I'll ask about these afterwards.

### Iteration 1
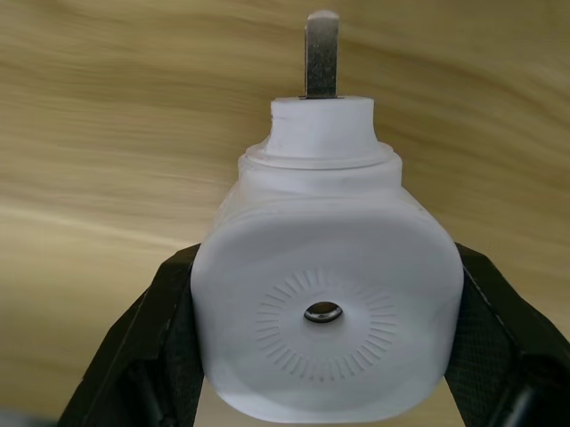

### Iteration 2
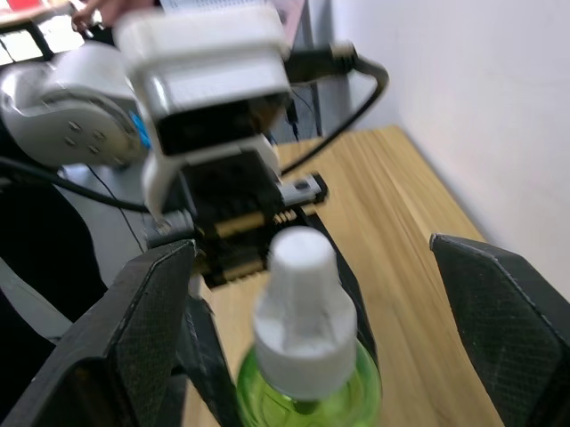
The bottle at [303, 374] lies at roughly 96mm from the camera.
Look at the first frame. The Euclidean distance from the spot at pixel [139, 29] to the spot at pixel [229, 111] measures 33mm.
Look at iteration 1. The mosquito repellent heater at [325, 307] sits 77mm from the camera.
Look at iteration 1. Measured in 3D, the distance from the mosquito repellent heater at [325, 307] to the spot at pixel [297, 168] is 32mm.
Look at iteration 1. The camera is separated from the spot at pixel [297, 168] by 68mm.
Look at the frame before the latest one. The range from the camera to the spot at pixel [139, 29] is 95mm.
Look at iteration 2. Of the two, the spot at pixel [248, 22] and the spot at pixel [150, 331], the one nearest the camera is the spot at pixel [150, 331].
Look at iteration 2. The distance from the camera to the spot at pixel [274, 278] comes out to 94mm.
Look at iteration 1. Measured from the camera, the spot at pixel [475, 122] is 99mm away.
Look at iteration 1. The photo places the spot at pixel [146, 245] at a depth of 118mm.
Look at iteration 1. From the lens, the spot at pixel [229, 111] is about 101mm away.
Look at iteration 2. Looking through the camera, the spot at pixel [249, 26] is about 95mm away.
